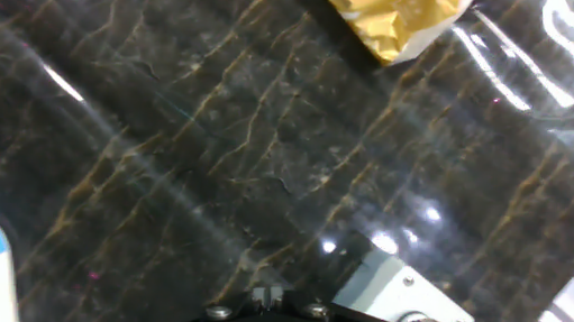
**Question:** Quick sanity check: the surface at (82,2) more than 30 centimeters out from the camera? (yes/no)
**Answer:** Yes.

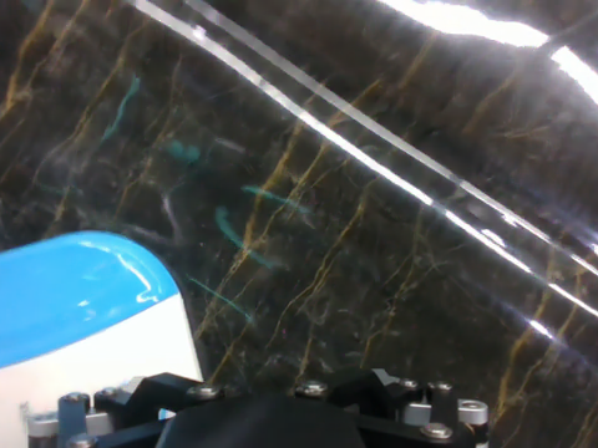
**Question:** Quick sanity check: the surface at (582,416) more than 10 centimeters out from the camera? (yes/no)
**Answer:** Yes.

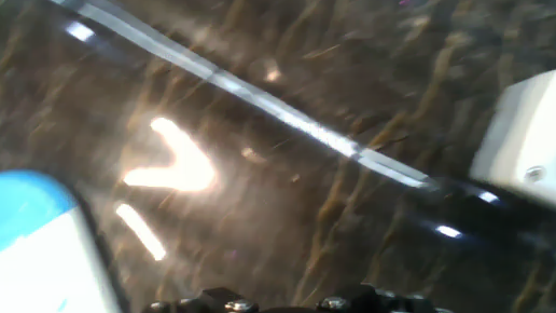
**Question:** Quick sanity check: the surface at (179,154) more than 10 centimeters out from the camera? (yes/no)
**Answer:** Yes.

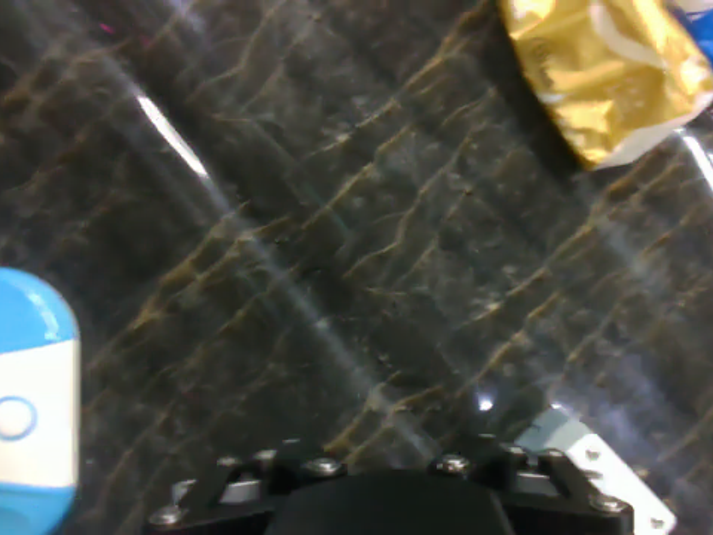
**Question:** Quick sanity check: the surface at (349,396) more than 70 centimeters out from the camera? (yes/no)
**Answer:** No.

